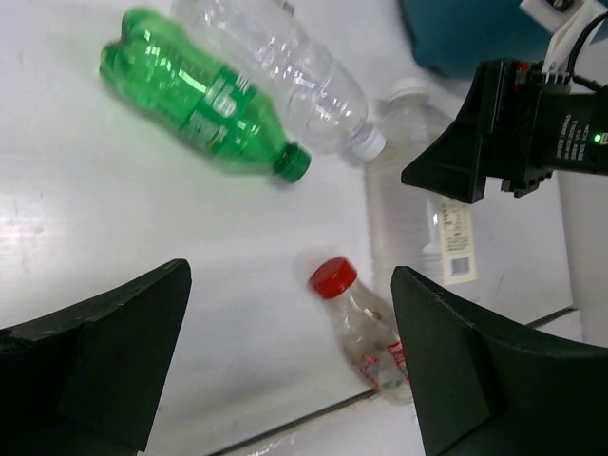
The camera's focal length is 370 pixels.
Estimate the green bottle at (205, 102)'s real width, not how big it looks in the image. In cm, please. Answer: approximately 5.8 centimeters
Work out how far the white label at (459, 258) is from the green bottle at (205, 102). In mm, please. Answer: approximately 256 millimeters
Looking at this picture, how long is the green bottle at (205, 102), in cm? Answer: approximately 15.3 centimeters
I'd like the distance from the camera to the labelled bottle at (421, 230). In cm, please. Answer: approximately 33.8 centimeters
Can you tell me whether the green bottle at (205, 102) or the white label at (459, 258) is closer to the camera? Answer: the green bottle
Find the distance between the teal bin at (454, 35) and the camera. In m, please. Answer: approximately 0.407 meters
